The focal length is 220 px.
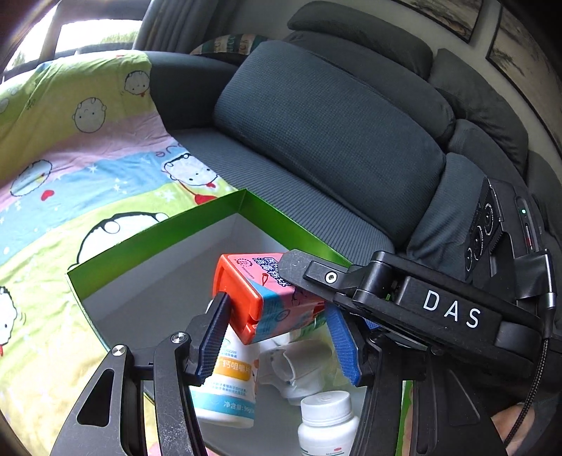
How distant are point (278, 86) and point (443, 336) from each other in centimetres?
60.6

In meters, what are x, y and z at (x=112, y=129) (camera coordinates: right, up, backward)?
(-0.335, 0.223, -0.298)

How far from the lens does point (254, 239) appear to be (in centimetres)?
25.7

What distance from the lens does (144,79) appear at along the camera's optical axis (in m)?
0.32

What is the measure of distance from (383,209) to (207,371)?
20.73 inches

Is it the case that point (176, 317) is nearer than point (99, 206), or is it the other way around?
point (176, 317)

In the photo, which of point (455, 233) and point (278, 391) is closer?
point (278, 391)

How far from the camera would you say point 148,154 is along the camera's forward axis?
0.33 metres

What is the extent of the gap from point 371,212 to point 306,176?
185 millimetres

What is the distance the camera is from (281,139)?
0.49 m

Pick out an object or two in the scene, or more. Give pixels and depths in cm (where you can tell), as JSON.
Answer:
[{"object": "cartoon-print sheet", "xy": [70, 168]}, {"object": "green box", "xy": [158, 235], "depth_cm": 15.5}, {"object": "dark grey sofa", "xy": [334, 140], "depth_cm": 47.1}, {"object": "orange-red lid", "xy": [239, 293], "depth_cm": 10.5}, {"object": "white-capped bottle", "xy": [327, 421], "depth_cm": 9.9}]

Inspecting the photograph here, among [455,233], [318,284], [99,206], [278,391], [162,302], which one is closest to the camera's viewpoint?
[318,284]

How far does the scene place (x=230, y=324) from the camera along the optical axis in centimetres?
11.3

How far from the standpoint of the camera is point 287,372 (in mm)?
132

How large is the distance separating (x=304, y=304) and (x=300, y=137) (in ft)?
1.53

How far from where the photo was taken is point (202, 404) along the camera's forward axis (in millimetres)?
89

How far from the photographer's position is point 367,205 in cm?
50.0

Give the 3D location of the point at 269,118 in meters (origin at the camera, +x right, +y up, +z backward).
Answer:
(-0.022, 0.308, -0.487)
